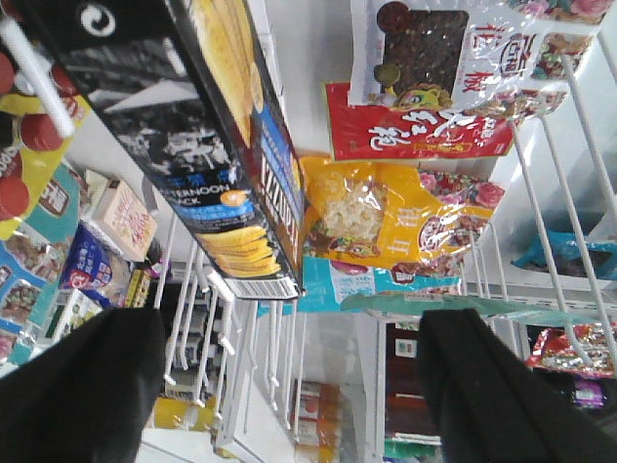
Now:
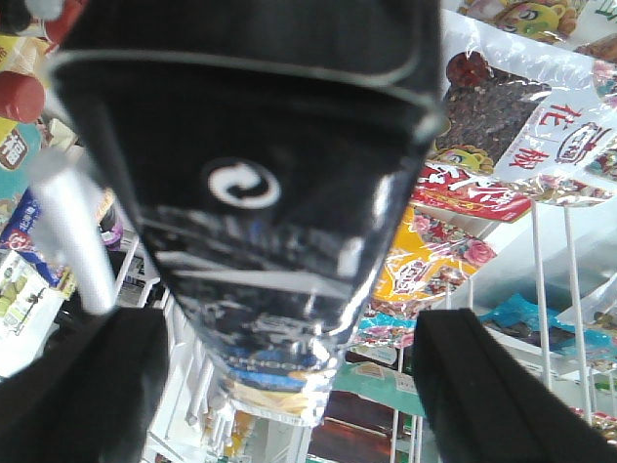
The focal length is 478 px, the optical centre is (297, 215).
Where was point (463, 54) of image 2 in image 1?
[385, 6]
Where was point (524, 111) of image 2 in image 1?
[456, 40]
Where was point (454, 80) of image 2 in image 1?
[387, 30]
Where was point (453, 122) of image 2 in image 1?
[400, 67]
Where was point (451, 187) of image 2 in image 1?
[435, 133]
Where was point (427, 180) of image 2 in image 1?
[410, 133]
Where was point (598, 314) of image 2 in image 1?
out of view
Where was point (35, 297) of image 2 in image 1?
hidden
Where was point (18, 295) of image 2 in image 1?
hidden
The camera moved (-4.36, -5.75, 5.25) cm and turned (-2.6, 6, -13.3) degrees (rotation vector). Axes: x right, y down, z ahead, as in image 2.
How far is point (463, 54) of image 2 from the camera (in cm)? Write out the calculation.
Match in image 1: (385, 6)
Lens distortion: small
Without the rotation = (385, 6) rotated by (2.6, -6, 13.3) degrees = (384, 4)
Disparity in x = 384 − 463 = -79 px
Pixels from centre = 384 − 297 = 87 px
Depth = (focal length × move right − pixels from centre × move ahead) ÷ disparity = (478 × (-4.36) − 87 × 5.25) ÷ (-79) = (-2084.08 − 456.75) ÷ (-79) = -2540.83 ÷ (-79) = 32.2 cm
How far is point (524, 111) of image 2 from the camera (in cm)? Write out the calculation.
Match in image 1: (456, 40)
Lens distortion: small
Without the rotation = (456, 40) rotated by (2.6, -6, 13.3) degrees = (442, 57)
Disparity in x = 442 − 524 = -82 px
Pixels from centre = 442 − 297 = 145 px
Depth = (focal length × move right − pixels from centre × move ahead) ÷ disparity = (478 × (-4.36) − 145 × 5.25) ÷ (-82) = (-2084.08 − 761.25) ÷ (-82) = -2845.33 ÷ (-82) = 34.7 cm
